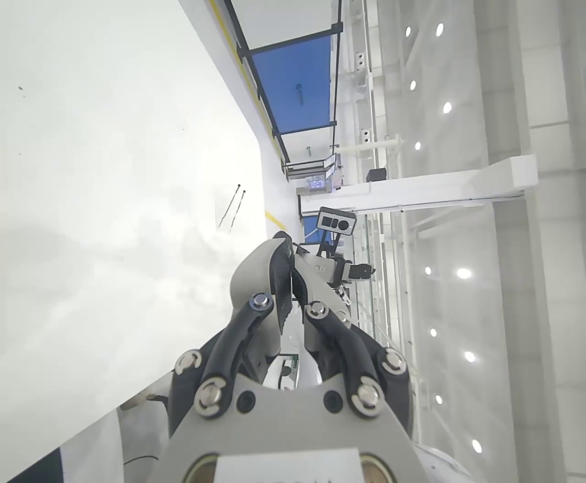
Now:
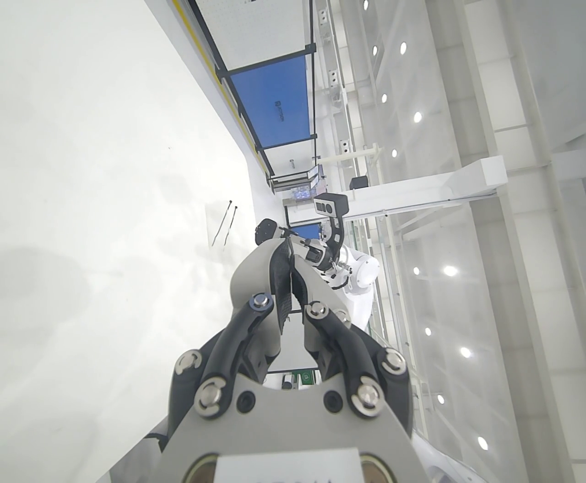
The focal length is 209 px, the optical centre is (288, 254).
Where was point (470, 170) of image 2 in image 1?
[497, 169]
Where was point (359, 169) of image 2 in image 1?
[378, 161]
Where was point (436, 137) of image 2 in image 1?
[464, 131]
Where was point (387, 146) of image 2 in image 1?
[411, 137]
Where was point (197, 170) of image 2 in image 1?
[207, 154]
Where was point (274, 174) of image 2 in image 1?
[290, 161]
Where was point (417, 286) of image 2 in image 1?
[427, 286]
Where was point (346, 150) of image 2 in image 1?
[366, 139]
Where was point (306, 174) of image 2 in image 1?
[323, 163]
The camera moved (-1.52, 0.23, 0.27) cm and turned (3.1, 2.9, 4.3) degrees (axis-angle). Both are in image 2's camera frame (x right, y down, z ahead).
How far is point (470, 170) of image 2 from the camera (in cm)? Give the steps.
Match in image 1: (497, 169)
Lens distortion: too large to triangulate
Depth ≈ 234.3 cm
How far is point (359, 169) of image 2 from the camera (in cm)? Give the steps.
Match in image 1: (378, 161)
Lens distortion: small
With the camera's turn undone = (378, 161) rotated by (-3.1, -2.9, -4.3) degrees = (357, 170)
Disparity in x = 357 - 359 = -2 px, too small to triangulate
Depth ≈ 482.4 cm
